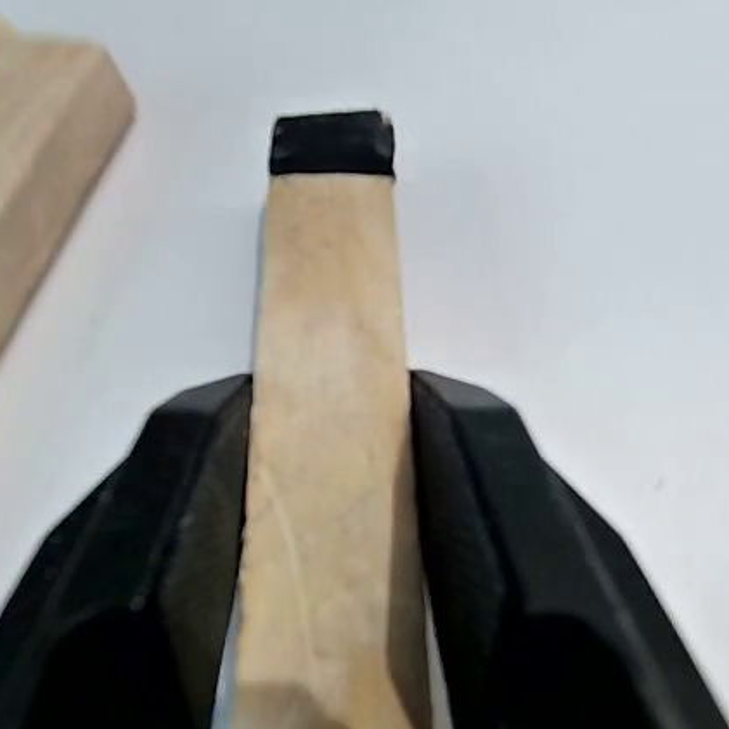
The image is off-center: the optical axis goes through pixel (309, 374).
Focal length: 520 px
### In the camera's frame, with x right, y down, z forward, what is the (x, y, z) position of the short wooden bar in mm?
[2, -18, 103]

